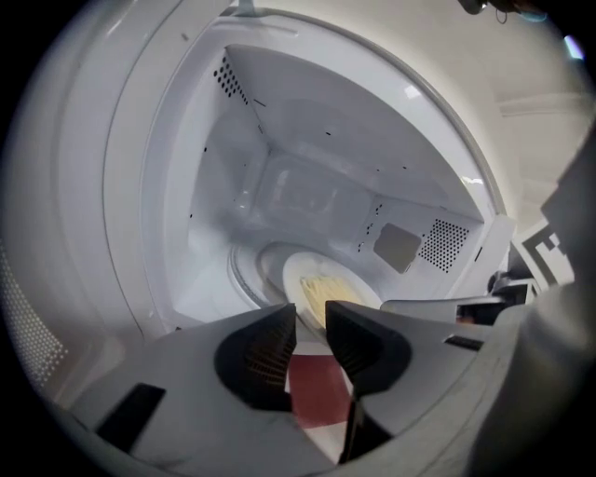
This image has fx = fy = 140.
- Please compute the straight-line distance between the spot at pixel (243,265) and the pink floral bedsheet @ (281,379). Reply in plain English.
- I'd need a view that shows the pink floral bedsheet, and this one doesn't.
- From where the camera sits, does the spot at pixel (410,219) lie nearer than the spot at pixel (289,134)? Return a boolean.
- False
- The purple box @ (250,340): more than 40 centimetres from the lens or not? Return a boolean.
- I'd need a view that shows the purple box, and this one doesn't.
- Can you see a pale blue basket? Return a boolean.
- False
